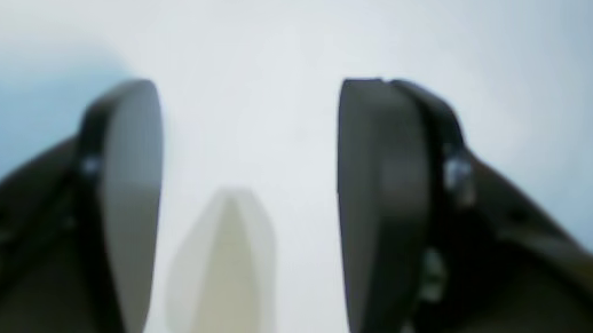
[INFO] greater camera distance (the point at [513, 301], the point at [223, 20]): point at [223, 20]
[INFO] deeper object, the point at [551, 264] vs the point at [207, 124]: point at [207, 124]
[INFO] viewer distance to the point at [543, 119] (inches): 7
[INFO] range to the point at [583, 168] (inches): 7
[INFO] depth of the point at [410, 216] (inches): 3
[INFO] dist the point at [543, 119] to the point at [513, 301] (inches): 4
